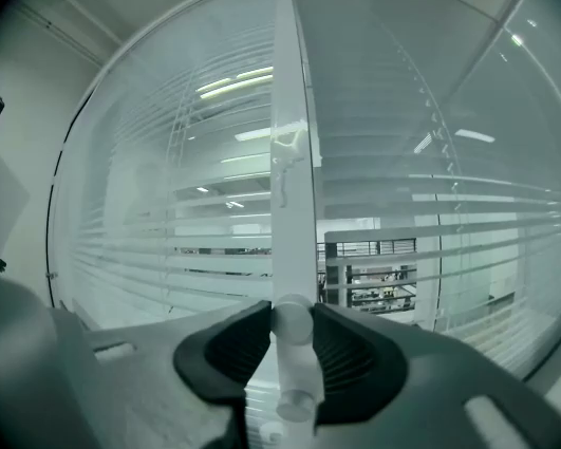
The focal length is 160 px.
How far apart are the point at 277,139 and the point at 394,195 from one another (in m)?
0.116

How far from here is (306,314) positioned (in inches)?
4.14

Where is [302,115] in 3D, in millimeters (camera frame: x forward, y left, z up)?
(118, -18, 92)

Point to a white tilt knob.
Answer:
[294, 377]

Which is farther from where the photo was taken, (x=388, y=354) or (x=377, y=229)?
(x=377, y=229)

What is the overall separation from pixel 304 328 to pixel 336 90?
0.233 m

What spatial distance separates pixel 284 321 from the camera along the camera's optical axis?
10.8cm

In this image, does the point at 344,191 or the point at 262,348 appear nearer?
the point at 262,348

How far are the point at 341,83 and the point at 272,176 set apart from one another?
0.469ft

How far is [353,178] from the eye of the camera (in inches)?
5.22

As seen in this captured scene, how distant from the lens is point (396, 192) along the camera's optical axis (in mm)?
124

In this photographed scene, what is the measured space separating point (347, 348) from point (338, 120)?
0.601 ft

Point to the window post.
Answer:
(292,113)

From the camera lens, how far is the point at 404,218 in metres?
0.121

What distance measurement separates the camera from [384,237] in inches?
4.89

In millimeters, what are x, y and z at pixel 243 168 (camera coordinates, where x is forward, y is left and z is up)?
(165, 40, 60)

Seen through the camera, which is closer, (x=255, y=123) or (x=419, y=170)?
(x=419, y=170)

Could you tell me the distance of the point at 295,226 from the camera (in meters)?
0.115

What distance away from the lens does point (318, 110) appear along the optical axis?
0.143 meters
